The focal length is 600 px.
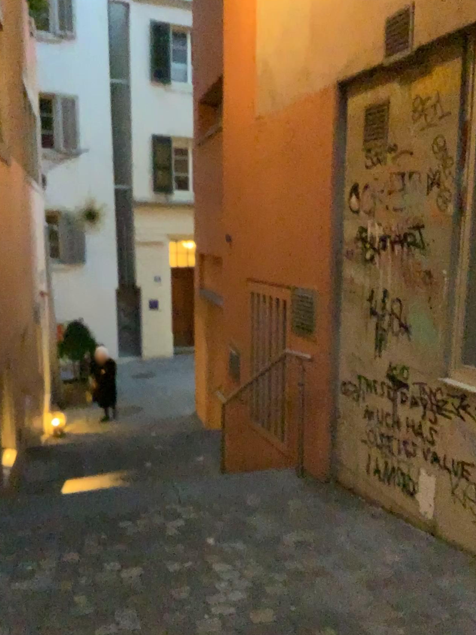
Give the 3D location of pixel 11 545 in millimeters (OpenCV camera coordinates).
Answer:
(-1190, 1196, 3155)

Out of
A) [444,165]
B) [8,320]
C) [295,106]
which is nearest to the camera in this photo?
[444,165]

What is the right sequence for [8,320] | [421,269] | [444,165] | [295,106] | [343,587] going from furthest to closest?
[8,320] → [295,106] → [421,269] → [444,165] → [343,587]

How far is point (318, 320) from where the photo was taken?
13.5 ft

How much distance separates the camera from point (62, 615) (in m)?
2.47

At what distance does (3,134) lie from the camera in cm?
475

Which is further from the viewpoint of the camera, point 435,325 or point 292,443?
point 292,443

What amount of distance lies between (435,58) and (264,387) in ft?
8.86

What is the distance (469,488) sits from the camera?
2.85 metres

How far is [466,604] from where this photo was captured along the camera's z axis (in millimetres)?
2412

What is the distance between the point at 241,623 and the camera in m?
2.34

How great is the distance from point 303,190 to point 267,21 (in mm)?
1452

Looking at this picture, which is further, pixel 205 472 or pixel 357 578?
pixel 205 472

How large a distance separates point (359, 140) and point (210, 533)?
2.43m

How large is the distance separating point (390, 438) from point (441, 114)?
70.1 inches

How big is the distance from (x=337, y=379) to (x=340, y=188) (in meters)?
1.26

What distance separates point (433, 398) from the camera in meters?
3.09

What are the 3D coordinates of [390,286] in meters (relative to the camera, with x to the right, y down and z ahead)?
(0.87, -0.18, 3.40)

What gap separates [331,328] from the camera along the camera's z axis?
4.05m

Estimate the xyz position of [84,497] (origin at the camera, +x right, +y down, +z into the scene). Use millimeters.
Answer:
(-995, 1166, 3890)

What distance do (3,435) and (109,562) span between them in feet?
6.76

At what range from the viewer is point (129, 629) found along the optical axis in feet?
7.71

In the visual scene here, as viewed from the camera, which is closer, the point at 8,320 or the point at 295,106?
the point at 295,106
